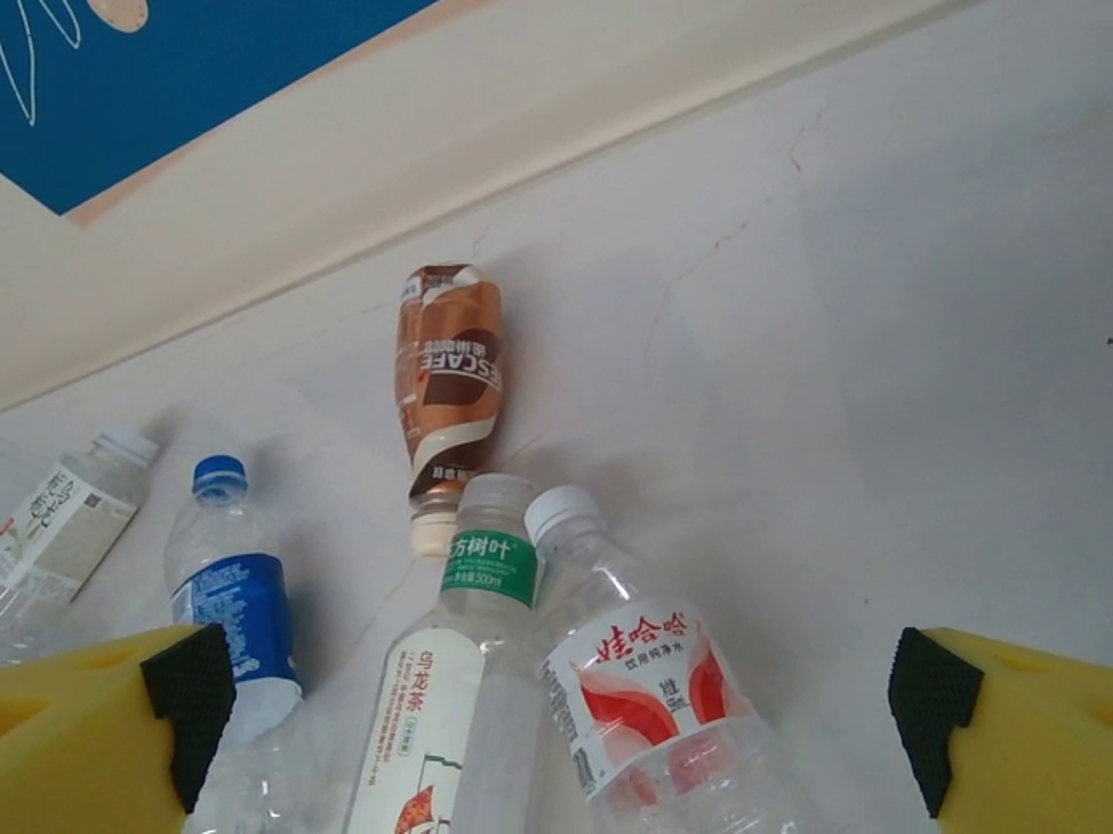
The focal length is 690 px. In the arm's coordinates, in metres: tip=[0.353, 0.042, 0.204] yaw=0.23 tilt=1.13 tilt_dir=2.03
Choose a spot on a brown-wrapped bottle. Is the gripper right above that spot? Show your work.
Brown-wrapped bottle: at (451, 386)
Going straight down, the gripper lands at: (793, 796)
Gap right in the picture ≈ -0.130 m
Gap up in the picture ≈ 0.187 m
Picture right, in the arm's axes = (cos(yaw), sin(yaw)) = (cos(0.23), sin(0.23)) = (0.974, 0.228)
Picture up, in the arm's axes = (-sin(yaw), cos(yaw)) = (-0.228, 0.974)
Move = gap right * picture right + gap up * picture up = -0.130 * (0.974, 0.228) + 0.187 * (-0.228, 0.974) = (-0.169, 0.152) m
Goal = tip + move = (0.353, 0.042) + (-0.169, 0.152) = (0.184, 0.194) m
Distance to move = sqrt((-0.169)^2 + 0.152^2) = 0.227 m
Lined up (within 0.02 m)? 0.227 >= 0.02, so no
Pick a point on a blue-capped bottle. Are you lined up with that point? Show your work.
Blue-capped bottle: at (232, 608)
Going straight down, the gripper lands at: (793, 796)
Gap right in the picture ≈ -0.249 m
Gap up in the picture ≈ 0.088 m
Picture right, in the arm's axes = (cos(yaw), sin(yaw)) = (cos(0.23), sin(0.23)) = (0.974, 0.228)
Picture up, in the arm's axes = (-sin(yaw), cos(yaw)) = (-0.228, 0.974)
Move = gap right * picture right + gap up * picture up = -0.249 * (0.974, 0.228) + 0.088 * (-0.228, 0.974) = (-0.263, 0.029) m
Goal = tip + move = (0.353, 0.042) + (-0.263, 0.029) = (0.090, 0.071) m
Distance to move = sqrt((-0.263)^2 + 0.029^2) = 0.265 m
Lined up (within 0.02 m)? 0.265 >= 0.02, so no
